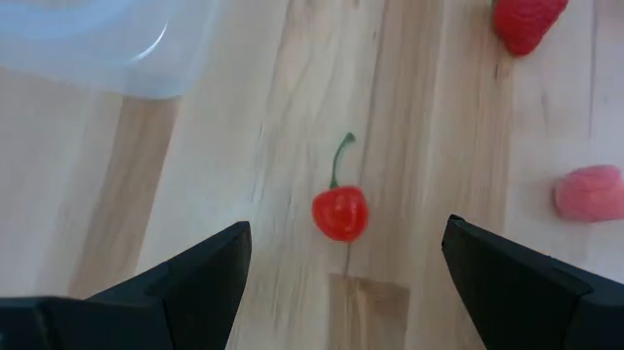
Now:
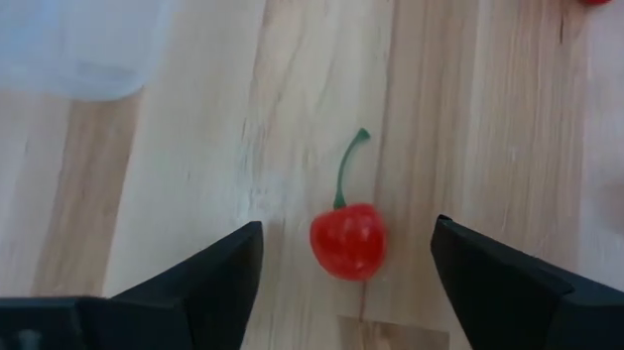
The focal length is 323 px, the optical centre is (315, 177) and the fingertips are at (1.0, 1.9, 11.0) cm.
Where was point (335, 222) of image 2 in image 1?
[330, 198]
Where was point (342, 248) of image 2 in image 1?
[335, 217]
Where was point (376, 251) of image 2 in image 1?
[360, 220]
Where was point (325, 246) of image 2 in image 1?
[323, 215]
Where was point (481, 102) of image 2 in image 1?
[439, 118]
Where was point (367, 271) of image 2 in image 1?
[353, 234]
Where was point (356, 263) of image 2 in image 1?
[345, 228]
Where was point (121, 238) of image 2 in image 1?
[157, 216]
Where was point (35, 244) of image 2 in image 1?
[84, 217]
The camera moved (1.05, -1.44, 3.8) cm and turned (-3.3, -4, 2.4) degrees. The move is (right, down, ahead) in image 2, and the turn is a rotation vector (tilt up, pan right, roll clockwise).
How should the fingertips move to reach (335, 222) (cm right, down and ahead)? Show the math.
Match in image 1: (330, 198)
Lens distortion: small
Without the rotation = (330, 198) rotated by (3.3, 4, -2.4) degrees = (353, 178)
Disparity in y = 178 - 222 = -44 px
Pixels from centre = 178 - 177 = 1 px
Depth = (focal length * move down - pixels from centre * move ahead) / disparity = (323 * (-1.44) - 1 * 3.8) / (-44) = (-465.12 - 3.8) / (-44) = -468.92 / (-44) = 10.7 cm
Right of the camera = (x - centre x) * depth / focal length = (335 - 315) * 10.7 / 323 = 0.7 cm
Down from the camera = (y - centre y) * depth / focal length = (222 - 177) * 10.7 / 323 = 1.5 cm
Offset = (right, down, depth) - fingertips = (0.7, 1.5, 10.7) - (1.0, 1.9, 11.0) = (-0.3, -0.4, -0.3) cm
Between the fingers? yes
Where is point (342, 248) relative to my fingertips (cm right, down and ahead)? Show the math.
Match in image 1: (335, 217)
Lens distortion: small
Without the rotation = (335, 217) rotated by (3.3, 4, -2.4) degrees = (359, 197)
Disparity in y = 197 - 248 = -51 px
Pixels from centre = 197 - 177 = 20 px
Depth = (focal length * move down - pixels from centre * move ahead) / disparity = (323 * (-1.44) - 20 * 3.8) / (-51) = (-465.12 - 76) / (-51) = -541.12 / (-51) = 10.6 cm
Right of the camera = (x - centre x) * depth / focal length = (342 - 315) * 10.6 / 323 = 0.9 cm
Down from the camera = (y - centre y) * depth / focal length = (248 - 177) * 10.6 / 323 = 2.3 cm
Offset = (right, down, depth) - fingertips = (0.9, 2.3, 10.6) - (1.0, 1.9, 11.0) = (-0.1, 0.4, -0.4) cm
Between the fingers? yes
